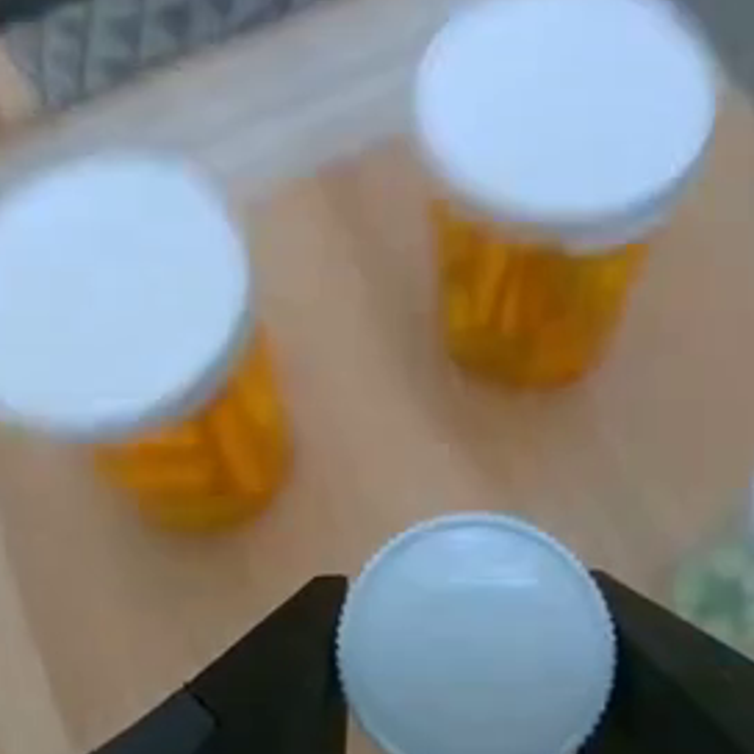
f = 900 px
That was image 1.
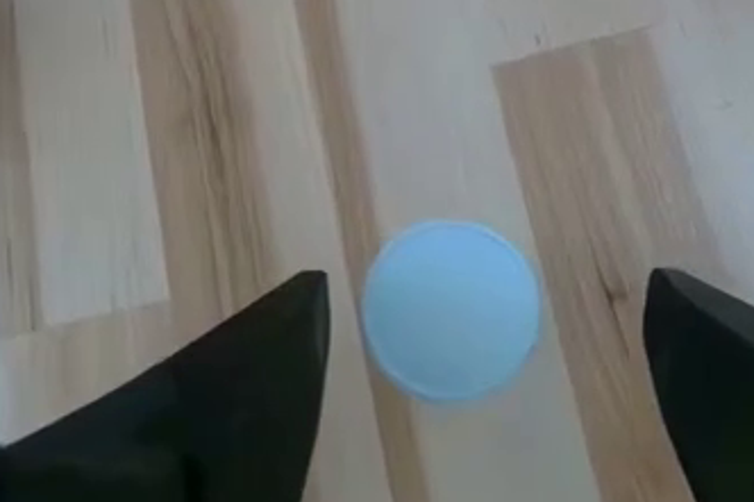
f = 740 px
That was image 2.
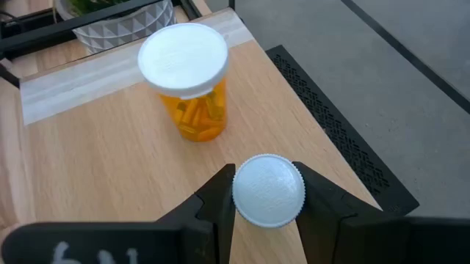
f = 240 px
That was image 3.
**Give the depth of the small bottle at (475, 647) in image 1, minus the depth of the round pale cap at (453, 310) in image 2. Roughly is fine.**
-2 cm

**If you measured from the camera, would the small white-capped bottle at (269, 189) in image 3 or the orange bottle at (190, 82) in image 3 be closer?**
the small white-capped bottle

